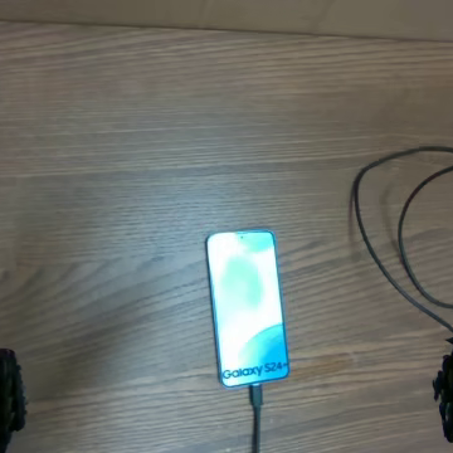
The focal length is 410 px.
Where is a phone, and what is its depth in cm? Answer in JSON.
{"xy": [240, 251], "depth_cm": 43.6}
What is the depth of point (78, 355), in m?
0.391
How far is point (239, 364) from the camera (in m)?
0.420
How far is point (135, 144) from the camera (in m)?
0.432
